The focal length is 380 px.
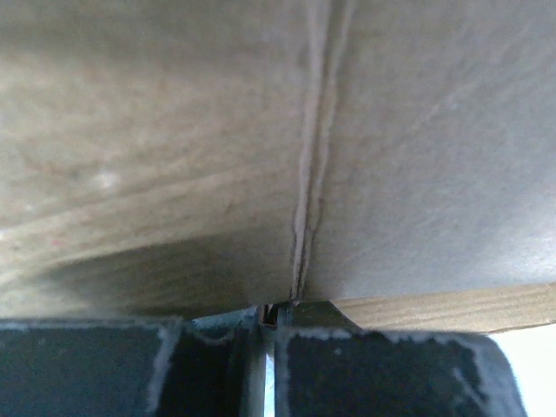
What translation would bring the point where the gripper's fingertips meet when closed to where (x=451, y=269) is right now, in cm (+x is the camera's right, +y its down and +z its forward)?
(4.3, -0.3, -5.8)

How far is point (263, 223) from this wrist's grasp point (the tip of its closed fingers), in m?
0.086

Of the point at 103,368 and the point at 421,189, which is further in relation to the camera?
the point at 421,189

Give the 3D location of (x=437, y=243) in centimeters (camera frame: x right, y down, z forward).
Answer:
(3.5, 0.8, 8.0)

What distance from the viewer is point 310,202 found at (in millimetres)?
63

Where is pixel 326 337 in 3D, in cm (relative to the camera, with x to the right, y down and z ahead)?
(0.4, 1.1, 3.3)

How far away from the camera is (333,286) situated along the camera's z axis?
87 mm

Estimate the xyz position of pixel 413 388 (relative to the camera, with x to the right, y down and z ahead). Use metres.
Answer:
(0.011, 0.015, 0.030)

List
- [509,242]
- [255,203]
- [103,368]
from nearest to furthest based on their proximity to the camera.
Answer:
[103,368] → [255,203] → [509,242]

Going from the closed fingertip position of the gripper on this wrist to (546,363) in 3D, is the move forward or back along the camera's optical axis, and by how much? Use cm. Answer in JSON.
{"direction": "forward", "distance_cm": 9.1}

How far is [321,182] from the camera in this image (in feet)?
0.195

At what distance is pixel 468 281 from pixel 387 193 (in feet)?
0.171

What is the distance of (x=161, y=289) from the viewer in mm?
74

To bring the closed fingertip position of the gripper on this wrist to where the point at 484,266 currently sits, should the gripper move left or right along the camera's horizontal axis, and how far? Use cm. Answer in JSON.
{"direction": "right", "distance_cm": 5.2}

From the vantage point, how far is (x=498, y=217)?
7.6cm

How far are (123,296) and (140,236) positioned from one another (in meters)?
0.019

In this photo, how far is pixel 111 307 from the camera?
7.6 centimetres

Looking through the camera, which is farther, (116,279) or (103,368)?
(116,279)

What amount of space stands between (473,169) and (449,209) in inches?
0.42

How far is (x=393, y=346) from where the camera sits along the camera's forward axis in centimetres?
3.2

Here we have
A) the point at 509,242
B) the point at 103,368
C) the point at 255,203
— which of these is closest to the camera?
the point at 103,368

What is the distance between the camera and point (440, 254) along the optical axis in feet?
0.277

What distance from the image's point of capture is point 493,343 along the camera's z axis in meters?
0.033

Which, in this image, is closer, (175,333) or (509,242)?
(175,333)

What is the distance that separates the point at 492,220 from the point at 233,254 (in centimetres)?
5.4

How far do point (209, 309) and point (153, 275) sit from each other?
1.8 cm

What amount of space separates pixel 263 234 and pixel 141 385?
0.038m
